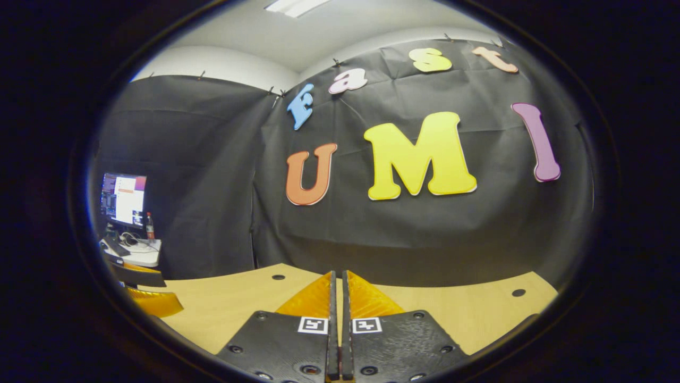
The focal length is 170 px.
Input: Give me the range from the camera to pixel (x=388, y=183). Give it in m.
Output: Around 0.556 meters.
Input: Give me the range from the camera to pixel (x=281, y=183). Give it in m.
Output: Around 0.913 meters.
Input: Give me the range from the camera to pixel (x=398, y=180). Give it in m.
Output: Around 0.538 meters.
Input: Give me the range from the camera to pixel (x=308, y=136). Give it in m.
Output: Around 0.868 meters.
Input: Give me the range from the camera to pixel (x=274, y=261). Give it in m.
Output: Around 0.831 meters.
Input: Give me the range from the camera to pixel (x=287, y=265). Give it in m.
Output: Around 0.738 meters.
